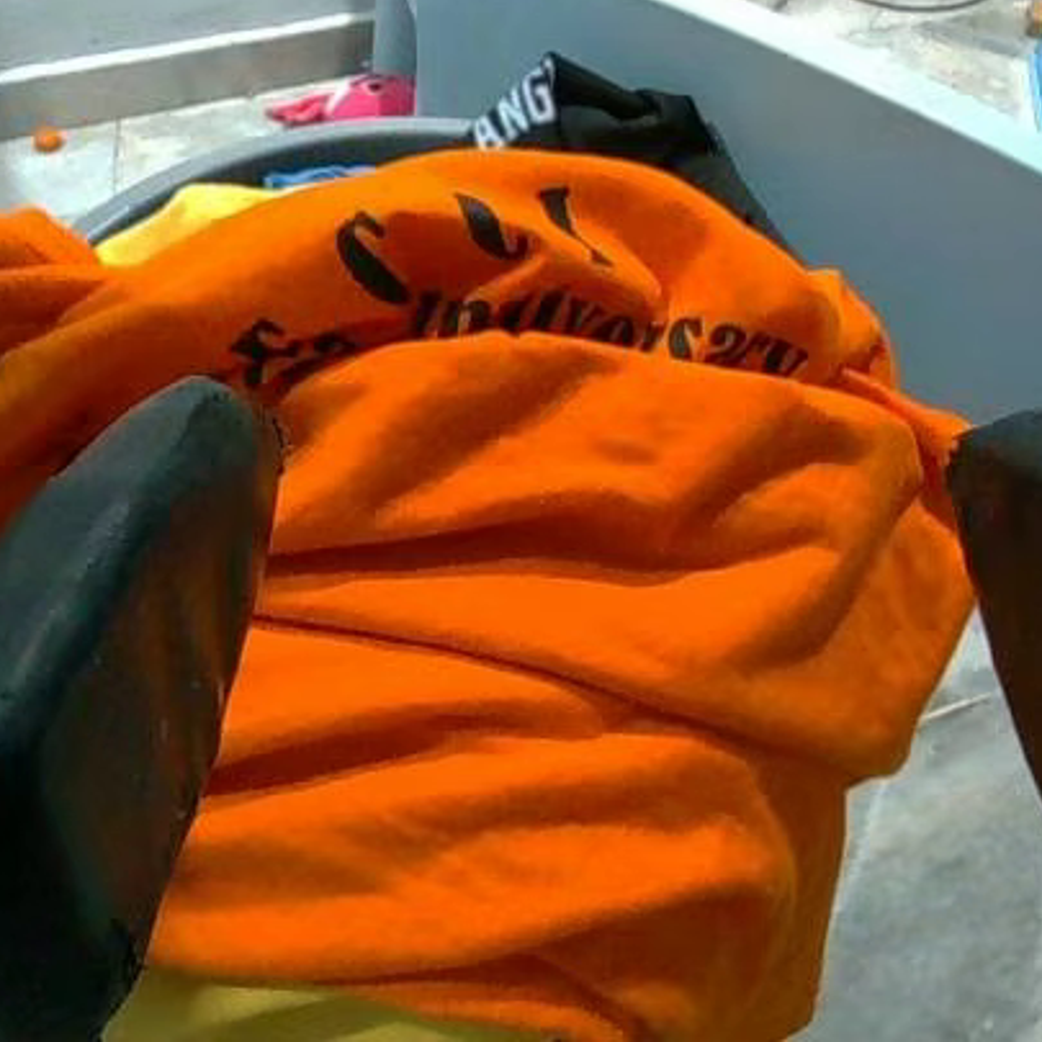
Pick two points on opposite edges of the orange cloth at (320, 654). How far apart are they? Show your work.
True span ≈ 17.5 cm
Opposite edges: (268, 981), (399, 166)
Span in pixels = √((399 − 268)² + (981 − 166)²) = 825 px
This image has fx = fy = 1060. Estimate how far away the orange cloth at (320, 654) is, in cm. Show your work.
Depth = focal length × true span / span in pixels = 1060 × 17.5 / 825 = 22.5 cm
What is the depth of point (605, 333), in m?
0.255
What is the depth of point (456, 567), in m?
0.235
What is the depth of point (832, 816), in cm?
28.2
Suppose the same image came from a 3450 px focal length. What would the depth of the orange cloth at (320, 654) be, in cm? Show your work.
Depth = focal length × true span / span in pixels = 3450 × 17.5 / 825 = 73.2 cm
